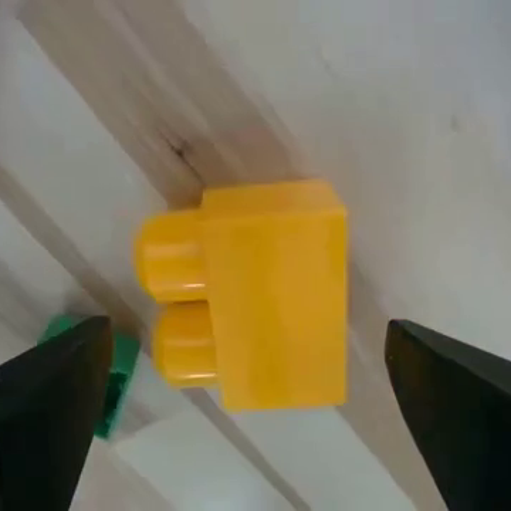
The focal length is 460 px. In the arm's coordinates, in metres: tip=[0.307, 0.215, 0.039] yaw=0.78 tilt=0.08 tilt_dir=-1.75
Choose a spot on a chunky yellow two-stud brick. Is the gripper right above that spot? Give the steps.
Chunky yellow two-stud brick: at (249, 295)
Going straight down, the gripper lands at: (251, 298)
Gap right in the picture ≈ -0.001 m
Gap up in the picture ≈ 0.001 m
Picture right, in the arm's axes = (cos(yaw), sin(yaw)) = (cos(0.78), sin(0.78)) = (0.711, 0.703)
Picture up, in the arm's axes = (-sin(yaw), cos(yaw)) = (-0.703, 0.711)
Move = gap right · picture right + gap up · picture up = -0.001 · (0.711, 0.703) + 0.001 · (-0.703, 0.711) = (-0.001, 0.000) m
Target = tip + move = (0.307, 0.215) + (-0.001, 0.000) = (0.306, 0.215) m
Length of the move = √((-0.001)² + 0.000²) = 0.001 m
Lined up (within 0.02 m)? 0.001 < 0.02, so yes
